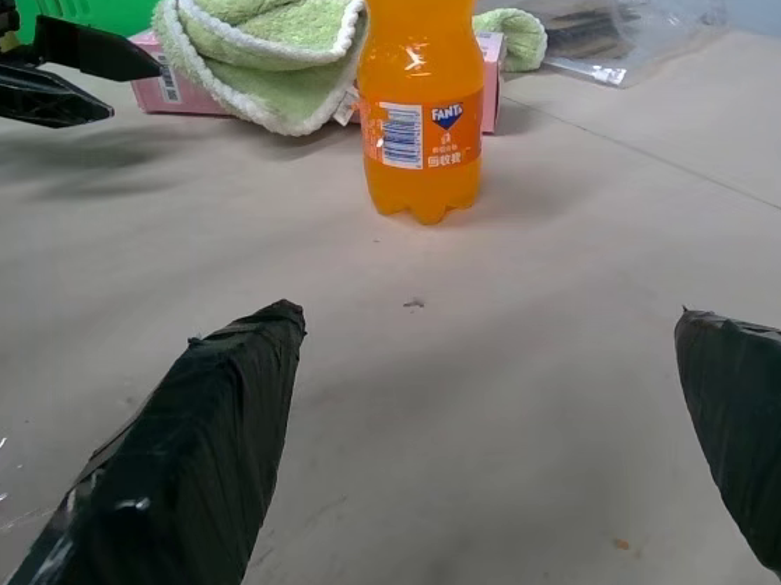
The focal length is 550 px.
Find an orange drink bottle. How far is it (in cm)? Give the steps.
Location: (420, 74)
Endpoints: (359, 84), (483, 84)
Span in pixels = 483 - 359 = 124 px
True span ≈ 5.7 cm
Distance = focal length * true span / span in pixels = 550 * 5.7 / 124 = 25.3 cm
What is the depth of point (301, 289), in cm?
23.1
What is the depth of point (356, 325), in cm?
21.2
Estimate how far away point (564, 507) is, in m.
0.15
